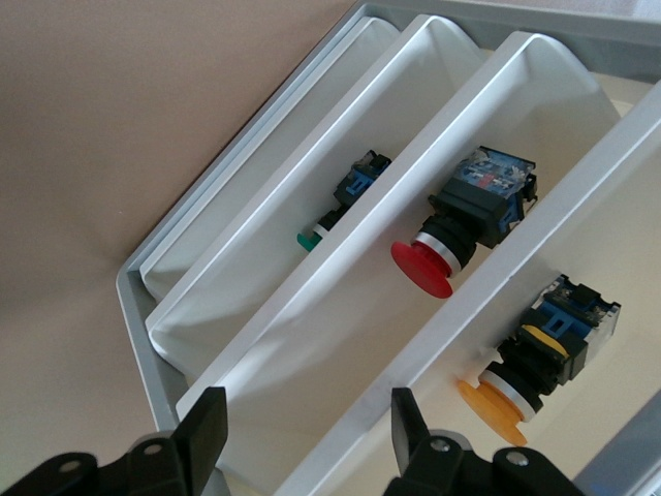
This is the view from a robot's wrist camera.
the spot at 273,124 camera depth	0.284 m
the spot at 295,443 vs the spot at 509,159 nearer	the spot at 509,159
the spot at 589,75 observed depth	0.184 m
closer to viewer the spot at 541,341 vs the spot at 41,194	the spot at 541,341
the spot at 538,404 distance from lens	0.184 m
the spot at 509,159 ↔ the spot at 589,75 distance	0.049 m
